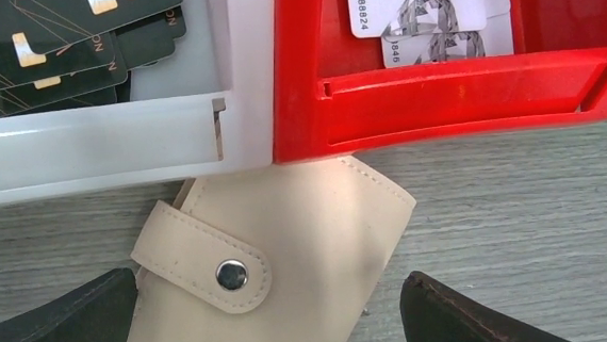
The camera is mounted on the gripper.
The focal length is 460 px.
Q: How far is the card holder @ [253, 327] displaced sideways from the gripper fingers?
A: I need to move sideways to line up with the card holder @ [253, 327], and the move is 0.003 m to the left.
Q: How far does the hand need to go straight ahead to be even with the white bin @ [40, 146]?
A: The forward offset of the white bin @ [40, 146] from the gripper's fingertips along the gripper's pointing direction is 0.012 m.
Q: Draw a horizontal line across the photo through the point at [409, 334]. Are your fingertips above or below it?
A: The fingertips appear above the point at [409, 334] in the photo.
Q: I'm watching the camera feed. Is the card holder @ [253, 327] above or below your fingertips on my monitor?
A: The card holder @ [253, 327] appears below the fingertips in the picture.
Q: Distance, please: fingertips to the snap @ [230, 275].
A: Measured at the fingertips, my distance to the snap @ [230, 275] is 0.012 m.
